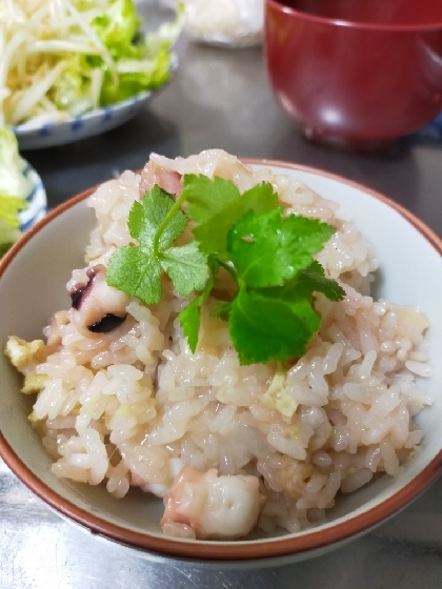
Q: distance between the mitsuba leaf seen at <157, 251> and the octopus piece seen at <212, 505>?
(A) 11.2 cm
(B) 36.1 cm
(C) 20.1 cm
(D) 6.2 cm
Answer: D
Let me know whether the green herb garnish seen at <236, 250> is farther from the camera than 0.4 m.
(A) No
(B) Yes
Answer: A
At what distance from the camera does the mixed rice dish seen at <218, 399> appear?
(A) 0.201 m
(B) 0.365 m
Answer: A
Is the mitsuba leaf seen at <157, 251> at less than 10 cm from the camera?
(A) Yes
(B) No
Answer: B
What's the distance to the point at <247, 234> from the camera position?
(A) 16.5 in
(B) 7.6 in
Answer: B
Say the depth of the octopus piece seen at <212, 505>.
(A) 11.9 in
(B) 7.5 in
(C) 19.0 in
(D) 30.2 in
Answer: B
